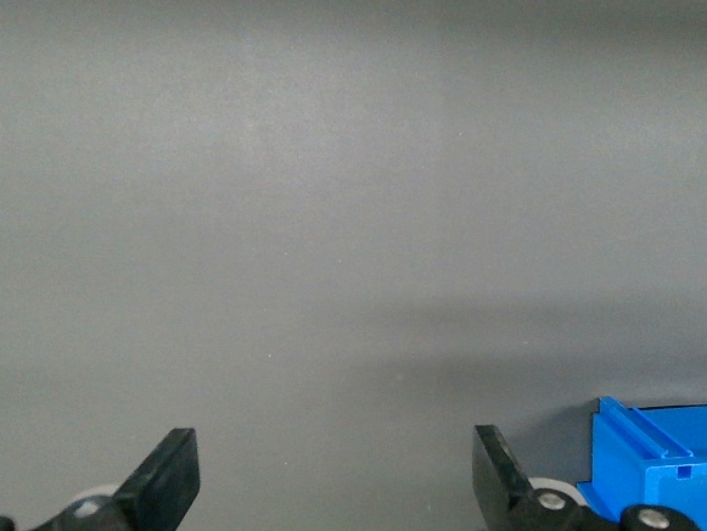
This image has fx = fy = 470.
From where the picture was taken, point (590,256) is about 54.0 cm away.
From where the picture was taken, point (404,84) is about 51.8 cm away.
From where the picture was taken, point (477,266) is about 54.5 cm away.
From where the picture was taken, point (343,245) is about 54.5 cm away.
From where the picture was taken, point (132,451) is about 58.9 cm away.
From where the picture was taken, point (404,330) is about 55.9 cm away.
